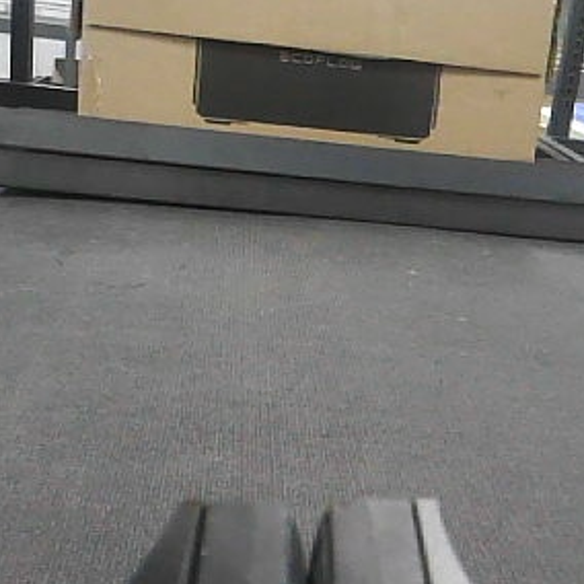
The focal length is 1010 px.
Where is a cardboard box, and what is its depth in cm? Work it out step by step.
Position in the image: (237, 17)
Edge pixels: (84, 1), (550, 52)
Span in the image = √((550 − 84)² + (52 − 1)²) = 469 px
Physical span ≈ 44.6 cm
Depth = focal length × physical span / span in the image = 1010 × 44.6 / 469 = 96.0 cm
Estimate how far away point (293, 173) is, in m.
0.960
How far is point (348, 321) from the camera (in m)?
0.701
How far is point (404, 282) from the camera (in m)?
0.812
